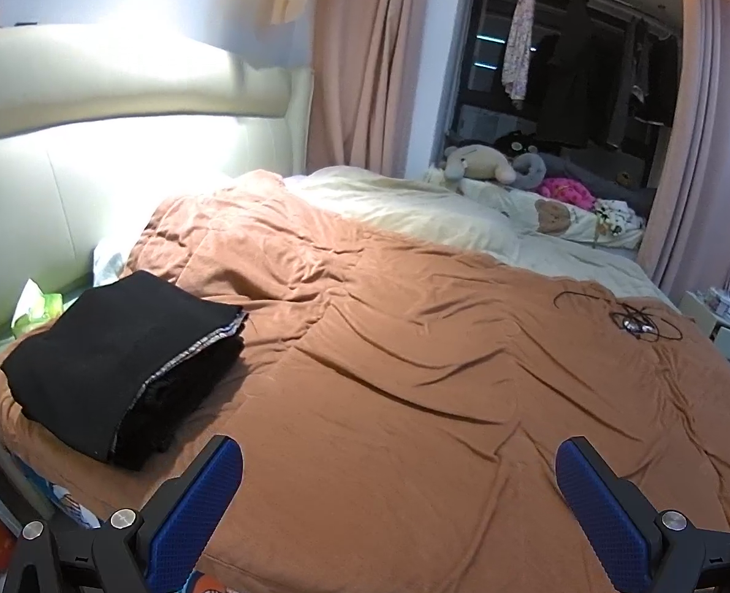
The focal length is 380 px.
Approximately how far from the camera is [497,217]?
132.8 centimetres

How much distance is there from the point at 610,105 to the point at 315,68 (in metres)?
1.519

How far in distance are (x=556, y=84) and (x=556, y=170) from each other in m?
0.501

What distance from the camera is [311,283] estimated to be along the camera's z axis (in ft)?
2.631

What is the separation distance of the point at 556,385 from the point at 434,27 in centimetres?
164.1

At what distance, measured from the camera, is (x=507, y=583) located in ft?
0.852

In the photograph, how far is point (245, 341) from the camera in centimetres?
57.7

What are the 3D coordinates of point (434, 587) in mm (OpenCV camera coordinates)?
(57, 256, 259)

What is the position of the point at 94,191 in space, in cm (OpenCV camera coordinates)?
(-61.9, -25.1, 67.7)

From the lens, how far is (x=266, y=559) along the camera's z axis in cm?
27.2

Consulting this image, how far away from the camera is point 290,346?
0.596 meters

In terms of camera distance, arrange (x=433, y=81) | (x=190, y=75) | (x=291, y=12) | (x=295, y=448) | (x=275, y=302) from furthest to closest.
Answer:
(x=433, y=81) > (x=291, y=12) > (x=190, y=75) > (x=275, y=302) > (x=295, y=448)

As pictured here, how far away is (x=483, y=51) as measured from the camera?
6.924ft

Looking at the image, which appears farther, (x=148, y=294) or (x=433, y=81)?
(x=433, y=81)

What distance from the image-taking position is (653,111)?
1.441m

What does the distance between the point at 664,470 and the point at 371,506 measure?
433 mm

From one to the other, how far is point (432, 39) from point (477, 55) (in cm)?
94.4

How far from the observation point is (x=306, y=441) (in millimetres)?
412

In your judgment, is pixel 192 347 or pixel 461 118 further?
pixel 461 118

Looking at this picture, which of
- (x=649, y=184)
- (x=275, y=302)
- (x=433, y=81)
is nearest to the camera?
(x=275, y=302)

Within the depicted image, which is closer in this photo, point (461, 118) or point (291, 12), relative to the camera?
point (291, 12)

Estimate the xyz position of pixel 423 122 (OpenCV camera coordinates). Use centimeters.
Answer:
(25.7, -80.7, 161.0)

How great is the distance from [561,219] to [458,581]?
168.5 cm
